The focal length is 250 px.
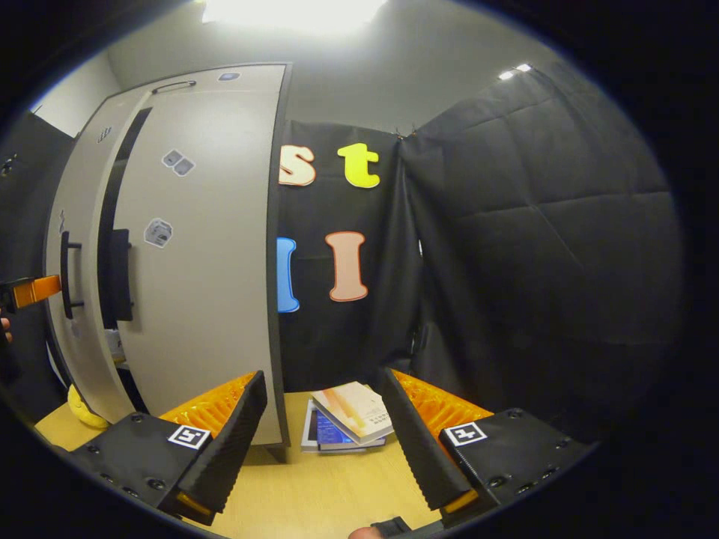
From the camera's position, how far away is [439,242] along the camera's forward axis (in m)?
0.885

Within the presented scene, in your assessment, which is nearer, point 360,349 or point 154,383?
point 154,383

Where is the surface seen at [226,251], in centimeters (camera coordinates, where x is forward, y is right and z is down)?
(30.1, -18.8, -3.0)

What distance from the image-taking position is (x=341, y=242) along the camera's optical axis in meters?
0.971

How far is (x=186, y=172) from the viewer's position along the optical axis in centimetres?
26.1

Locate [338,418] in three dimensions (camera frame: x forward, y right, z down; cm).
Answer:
(50.4, -3.9, 43.9)

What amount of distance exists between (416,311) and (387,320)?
5.20 inches

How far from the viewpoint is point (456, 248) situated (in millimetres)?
795

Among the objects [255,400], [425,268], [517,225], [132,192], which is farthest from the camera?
[425,268]

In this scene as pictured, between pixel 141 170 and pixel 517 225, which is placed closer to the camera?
pixel 141 170

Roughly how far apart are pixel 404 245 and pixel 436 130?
1.998 ft

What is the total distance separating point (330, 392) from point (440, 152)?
3.500 ft

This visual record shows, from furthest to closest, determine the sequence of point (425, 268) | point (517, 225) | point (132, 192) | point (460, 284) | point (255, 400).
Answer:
point (425, 268) > point (460, 284) > point (517, 225) > point (132, 192) > point (255, 400)

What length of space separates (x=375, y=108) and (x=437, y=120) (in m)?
0.431

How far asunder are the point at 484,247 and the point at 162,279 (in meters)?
0.785

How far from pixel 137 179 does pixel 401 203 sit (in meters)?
1.002

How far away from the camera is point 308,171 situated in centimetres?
92.7

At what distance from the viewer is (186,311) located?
271mm

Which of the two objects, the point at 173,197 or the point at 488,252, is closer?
the point at 173,197

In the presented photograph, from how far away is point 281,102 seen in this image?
325 millimetres

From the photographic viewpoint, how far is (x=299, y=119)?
3.006 feet

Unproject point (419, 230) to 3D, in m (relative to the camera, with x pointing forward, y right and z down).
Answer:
(1.002, 0.265, -0.192)

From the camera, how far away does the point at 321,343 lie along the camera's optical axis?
3.089ft
